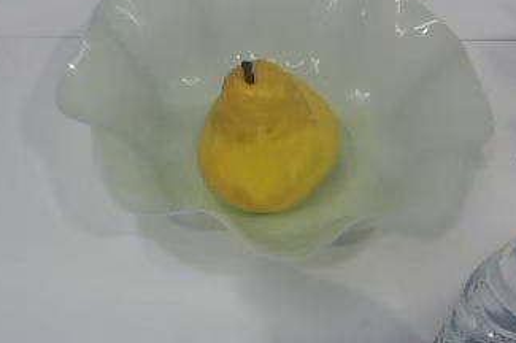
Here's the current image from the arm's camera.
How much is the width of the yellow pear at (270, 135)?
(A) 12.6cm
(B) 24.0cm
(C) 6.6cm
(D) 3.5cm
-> C
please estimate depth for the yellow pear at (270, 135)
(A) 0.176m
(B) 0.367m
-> B
